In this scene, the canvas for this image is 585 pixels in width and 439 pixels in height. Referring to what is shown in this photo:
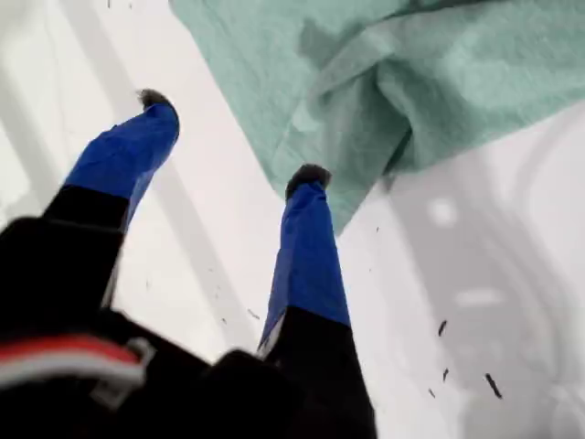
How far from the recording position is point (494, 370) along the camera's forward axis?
9.85 inches

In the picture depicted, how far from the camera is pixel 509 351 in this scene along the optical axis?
0.795 feet

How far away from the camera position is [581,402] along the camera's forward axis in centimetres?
23.2
